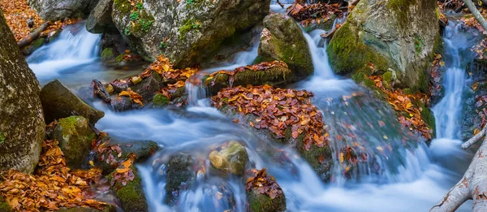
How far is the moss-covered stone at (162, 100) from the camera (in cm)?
717.6
